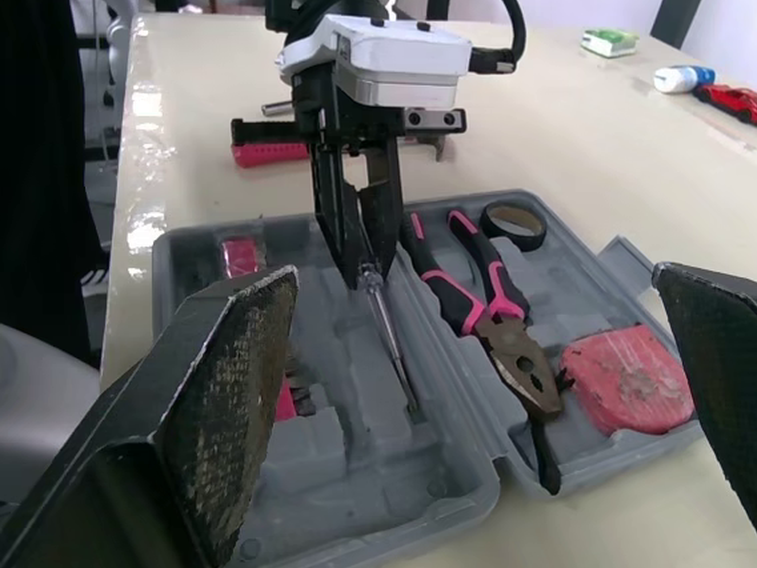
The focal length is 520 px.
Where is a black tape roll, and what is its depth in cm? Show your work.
Location: (528, 231)
Edge pixels: (483, 210), (544, 236)
Apparent size = sqrt((544 - 483)^2 + (236 - 210)^2) = 66 px
Real size ≈ 4.3 cm
Depth = focal length * real size / apparent size = 520 * 4.3 / 66 = 33.9 cm
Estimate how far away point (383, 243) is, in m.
0.261
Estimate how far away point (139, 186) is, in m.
0.358
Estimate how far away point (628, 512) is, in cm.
21.2
